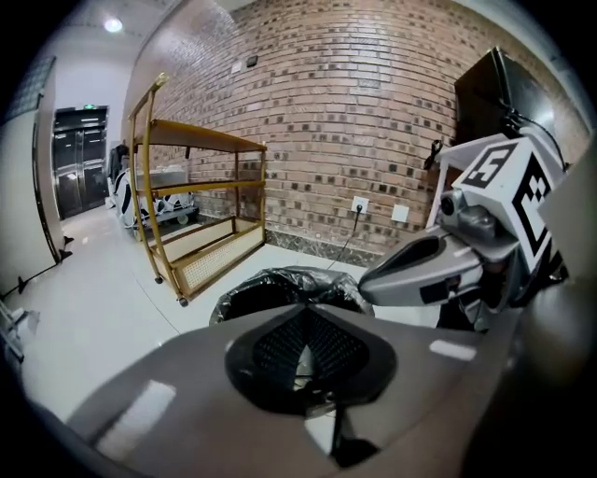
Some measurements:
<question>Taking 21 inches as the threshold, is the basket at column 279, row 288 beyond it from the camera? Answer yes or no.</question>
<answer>No.</answer>
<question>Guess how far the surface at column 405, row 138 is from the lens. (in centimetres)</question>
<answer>The surface at column 405, row 138 sits about 57.0 centimetres away.</answer>
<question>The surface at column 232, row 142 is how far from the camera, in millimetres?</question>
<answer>Somewhere near 574 millimetres.</answer>
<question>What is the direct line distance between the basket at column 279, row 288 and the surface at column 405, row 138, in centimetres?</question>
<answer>Just about 92.5 centimetres.</answer>
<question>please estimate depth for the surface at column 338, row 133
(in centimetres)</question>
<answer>Approximately 67.5 centimetres.</answer>
